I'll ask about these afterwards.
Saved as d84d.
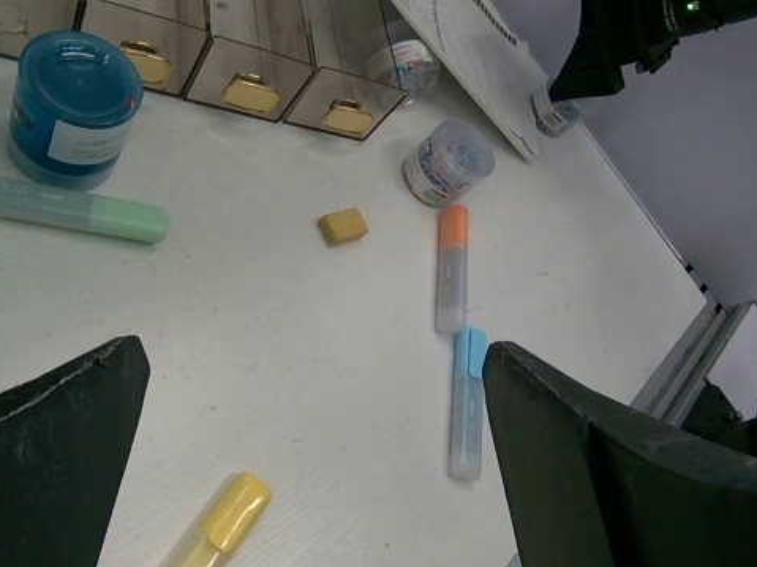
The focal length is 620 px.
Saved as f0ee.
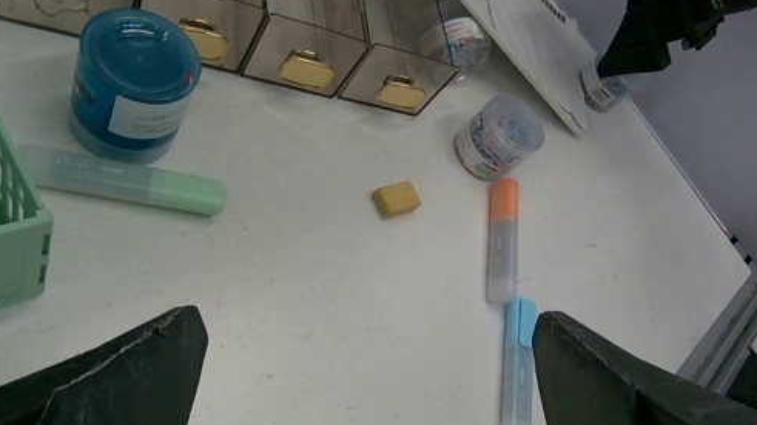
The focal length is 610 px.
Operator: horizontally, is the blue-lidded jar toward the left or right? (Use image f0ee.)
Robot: left
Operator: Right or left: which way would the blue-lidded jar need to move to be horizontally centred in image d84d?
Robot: right
